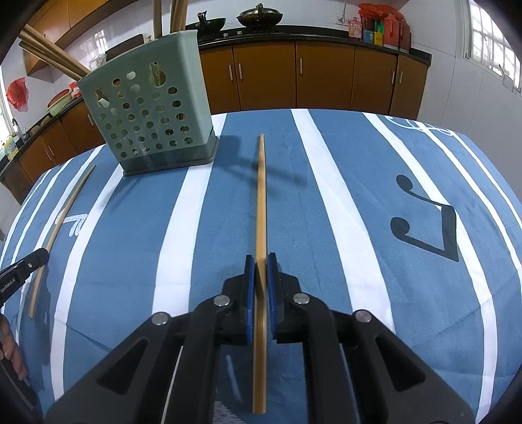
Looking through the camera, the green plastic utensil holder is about 151 mm away.
